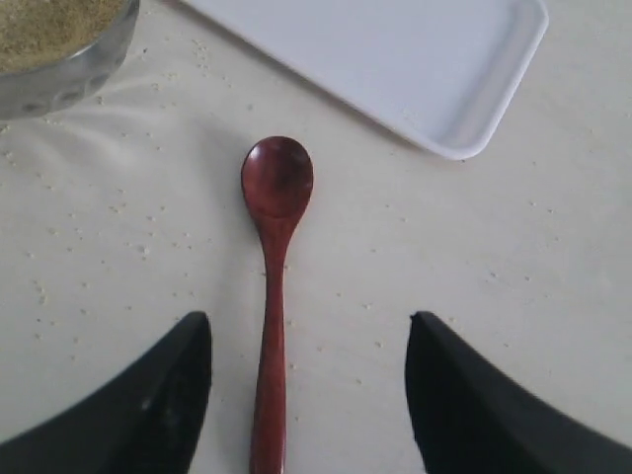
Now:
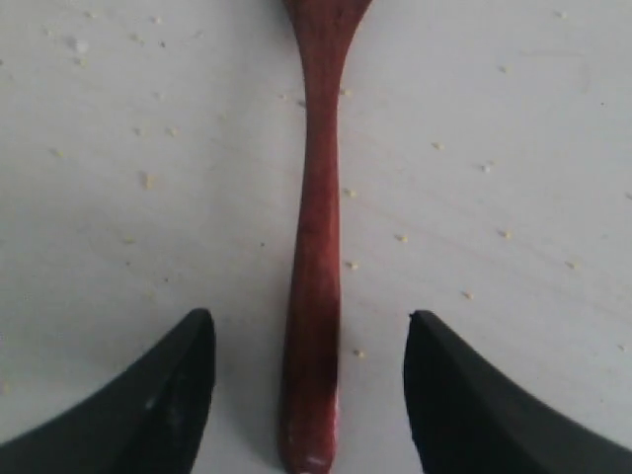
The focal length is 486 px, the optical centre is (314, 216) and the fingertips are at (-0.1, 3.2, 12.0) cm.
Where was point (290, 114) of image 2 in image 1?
[257, 280]
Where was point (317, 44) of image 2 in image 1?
[271, 242]
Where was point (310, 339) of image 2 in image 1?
[268, 407]
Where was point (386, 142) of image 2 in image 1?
[312, 293]
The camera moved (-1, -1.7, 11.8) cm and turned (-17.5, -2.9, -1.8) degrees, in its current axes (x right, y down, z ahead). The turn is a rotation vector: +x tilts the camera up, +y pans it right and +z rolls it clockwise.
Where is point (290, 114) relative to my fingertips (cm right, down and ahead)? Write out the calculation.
Match in image 1: (257, 280)
Lens distortion: small
Without the rotation = (257, 280) rotated by (17.5, 2.9, 1.8) degrees = (282, 129)
Parallax in y = 129 - 114 = 15 px
Pixels from centre = 129 - 216 = -87 px
Depth = (focal length * move down - pixels from centre * move ahead) / parallax = (486 * (-1.7) - (-87) * 11.8) / 15 = (-826.2 - (-1026.6)) / 15 = 200.4 / 15 = 13.4 cm
Right of the camera = (x - centre x) * depth / focal length = (290 - 314) * 13.4 / 486 = -0.7 cm
Down from the camera = (y - centre y) * depth / focal length = (114 - 216) * 13.4 / 486 = -2.8 cm
From the fingertips = (right, down, depth) - fingertips = (-0.7, -2.8, 13.4) - (-0.1, 3.2, 12.0) = (-0.6, -6.0, 1.4) cm
Between the fingers? no
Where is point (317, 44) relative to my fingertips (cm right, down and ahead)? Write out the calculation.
Match in image 1: (271, 242)
Lens distortion: small
Without the rotation = (271, 242) rotated by (17.5, 2.9, 1.8) degrees = (297, 90)
Parallax in y = 90 - 44 = 46 px
Pixels from centre = 90 - 216 = -126 px
Depth = (focal length * move down - pixels from centre * move ahead) / parallax = (486 * (-1.7) - (-126) * 11.8) / 46 = (-826.2 - (-1486.8)) / 46 = 660.6 / 46 = 14.4 cm
Right of the camera = (x - centre x) * depth / focal length = (317 - 314) * 14.4 / 486 = 0.1 cm
Down from the camera = (y - centre y) * depth / focal length = (44 - 216) * 14.4 / 486 = -5.1 cm
From the fingertips = (right, down, depth) - fingertips = (0.1, -5.1, 14.4) - (-0.1, 3.2, 12.0) = (0.2, -8.3, 2.4) cm
Between the fingers? no
